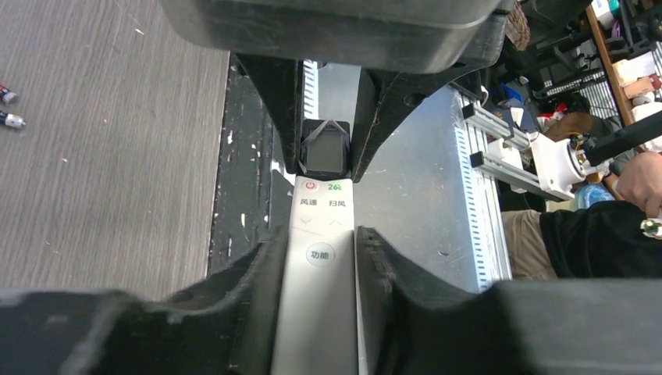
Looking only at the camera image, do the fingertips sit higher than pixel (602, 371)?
Yes.
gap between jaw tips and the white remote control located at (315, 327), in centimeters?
4.6 centimeters away.
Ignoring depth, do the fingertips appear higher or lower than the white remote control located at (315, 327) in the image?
In the image, the fingertips appear higher than the white remote control located at (315, 327).
